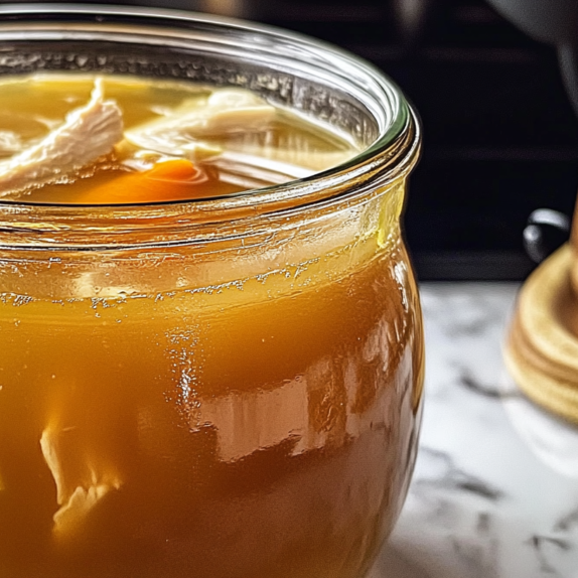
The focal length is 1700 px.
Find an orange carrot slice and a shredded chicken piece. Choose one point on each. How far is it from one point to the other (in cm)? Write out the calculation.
Orange carrot slice: at (150, 184), depth ≈ 29.5 cm
Shredded chicken piece: at (48, 154), depth ≈ 30.1 cm
Difference in the image plane ≈ 1.9 cm
Depth difference = 30.1 - 29.5 = 0.6 cm
Distance = sqrt(difference in the image plane^2 + depth difference^2) = sqrt(1.9^2 + 0.6^2) = 2.0 cm
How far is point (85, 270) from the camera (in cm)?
26.4
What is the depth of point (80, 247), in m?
0.260
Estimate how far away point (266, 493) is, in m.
0.270
